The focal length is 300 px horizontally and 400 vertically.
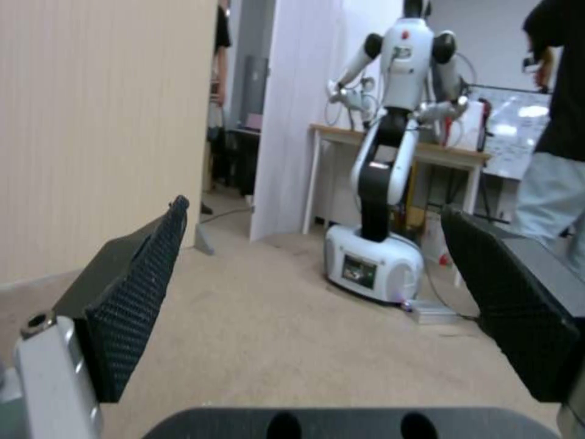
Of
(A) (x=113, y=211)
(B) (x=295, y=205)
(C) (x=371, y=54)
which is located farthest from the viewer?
(B) (x=295, y=205)

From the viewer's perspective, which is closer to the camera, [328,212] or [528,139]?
[328,212]

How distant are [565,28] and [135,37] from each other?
1841 mm

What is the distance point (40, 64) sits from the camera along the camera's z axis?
962 mm

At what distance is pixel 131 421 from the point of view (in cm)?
62.8

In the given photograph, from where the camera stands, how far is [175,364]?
2.651 feet

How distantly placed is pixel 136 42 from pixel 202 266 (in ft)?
2.525

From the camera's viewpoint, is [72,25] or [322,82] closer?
[72,25]

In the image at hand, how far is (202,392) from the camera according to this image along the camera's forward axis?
2.417 feet

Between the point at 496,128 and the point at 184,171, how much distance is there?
3.676 m

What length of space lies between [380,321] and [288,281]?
17.98 inches

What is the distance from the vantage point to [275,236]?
2.161 m

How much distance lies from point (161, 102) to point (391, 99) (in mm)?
1152

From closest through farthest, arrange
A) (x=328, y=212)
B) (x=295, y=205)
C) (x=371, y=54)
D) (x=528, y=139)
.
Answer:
(x=371, y=54)
(x=295, y=205)
(x=328, y=212)
(x=528, y=139)

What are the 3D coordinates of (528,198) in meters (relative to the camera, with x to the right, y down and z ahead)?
(1.039, -0.070, 1.305)

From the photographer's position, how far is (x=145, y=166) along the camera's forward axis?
1.314 m

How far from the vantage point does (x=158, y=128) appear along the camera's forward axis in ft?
4.392

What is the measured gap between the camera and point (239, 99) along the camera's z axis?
4986mm

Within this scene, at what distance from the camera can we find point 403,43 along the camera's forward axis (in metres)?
1.528

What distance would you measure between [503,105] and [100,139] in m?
4.092

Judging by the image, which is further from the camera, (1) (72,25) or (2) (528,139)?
(2) (528,139)

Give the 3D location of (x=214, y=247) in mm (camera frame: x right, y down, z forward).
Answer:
(-446, 119, 1716)

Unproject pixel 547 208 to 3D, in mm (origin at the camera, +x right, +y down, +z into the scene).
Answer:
(1085, -37, 1259)
